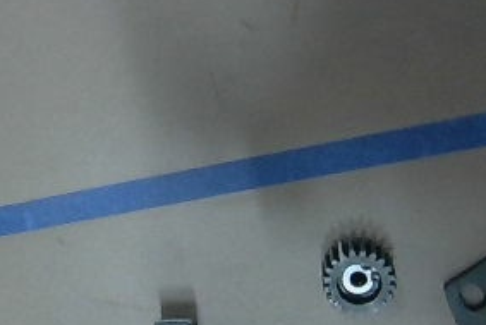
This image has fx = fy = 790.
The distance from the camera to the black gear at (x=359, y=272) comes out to 10.1 inches.
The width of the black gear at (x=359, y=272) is 0.9 inches.
